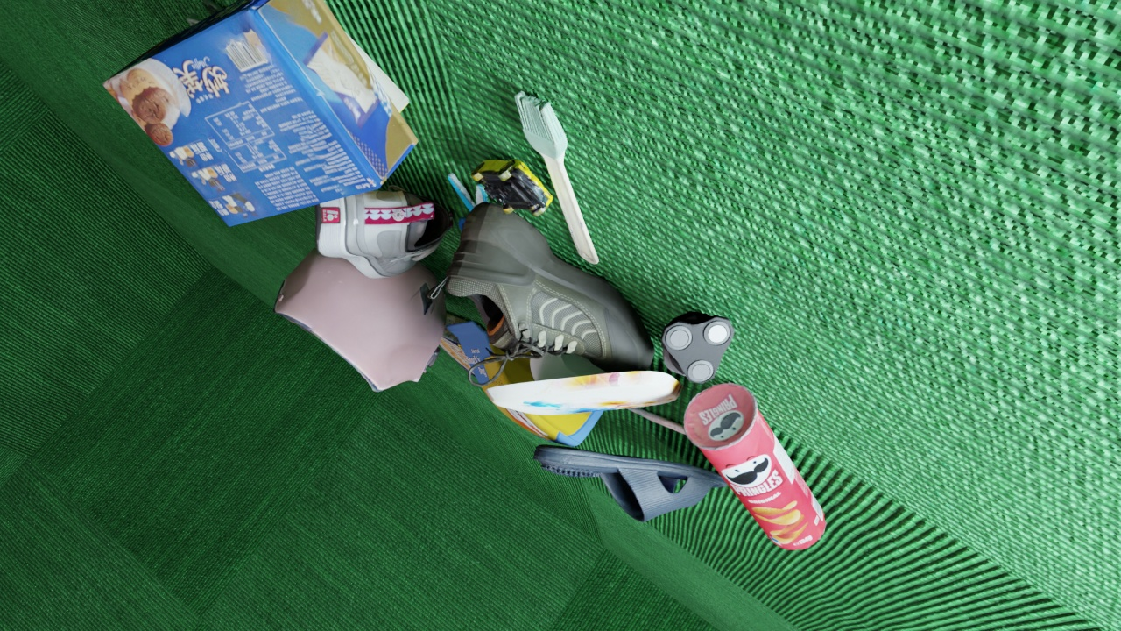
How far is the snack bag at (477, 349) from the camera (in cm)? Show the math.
Edges: (449, 324), (586, 437)
True size parallel to the image plane ≈ 23.3 cm
Size in pixels = sqrt((586 - 449)^2 + (437 - 324)^2) = 178 px
Focal length ≈ 800 px
Depth = focal length * true size / size in pixels = 800 * 23.3 / 178 = 104.7 cm
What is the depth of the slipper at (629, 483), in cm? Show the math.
Edges: (533, 456), (725, 484)
True size parallel to the image plane ≈ 25.2 cm
Size in pixels = sqrt((725 - 533)^2 + (484 - 456)^2) = 194 px
Depth = focal length * true size / size in pixels = 800 * 25.2 / 194 = 103.9 cm
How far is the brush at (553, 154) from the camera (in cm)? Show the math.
Edges: (519, 92), (598, 263)
True size parallel to the image plane ≈ 15.2 cm
Size in pixels = sqrt((598 - 519)^2 + (263 - 92)^2) = 188 px
Depth = focal length * true size / size in pixels = 800 * 15.2 / 188 = 64.7 cm
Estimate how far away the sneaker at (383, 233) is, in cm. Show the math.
Edges: (315, 223), (451, 223)
True size parallel to the image plane ≈ 15.4 cm
Size in pixels = 451 - 315 = 136 px
Depth = focal length * true size / size in pixels = 800 * 15.4 / 136 = 90.6 cm
